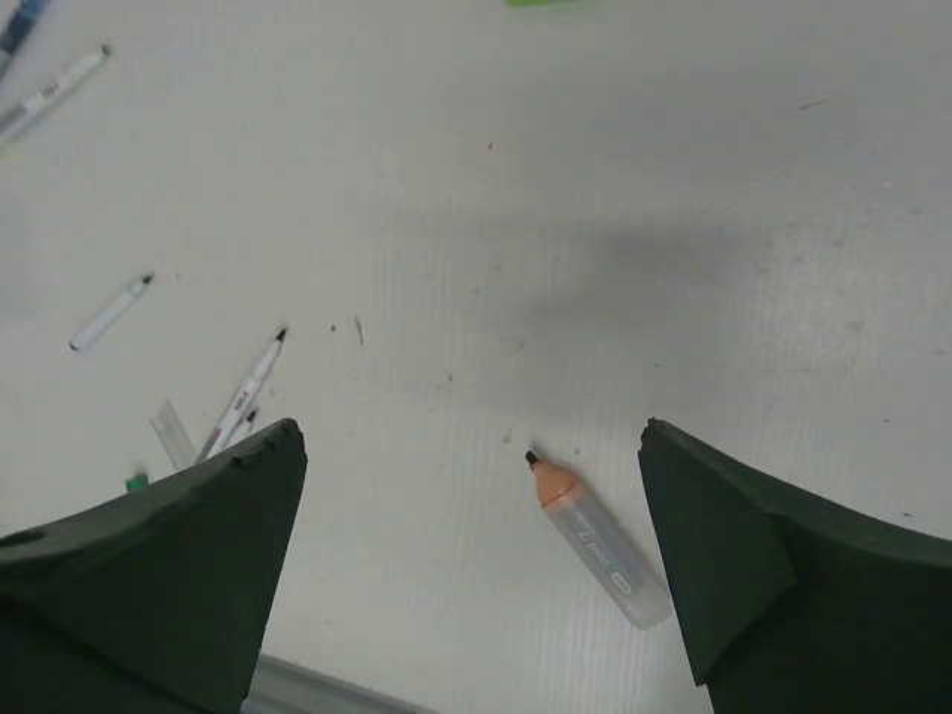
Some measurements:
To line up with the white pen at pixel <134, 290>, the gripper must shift left.
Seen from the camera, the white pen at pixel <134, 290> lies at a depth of 35.2 cm.
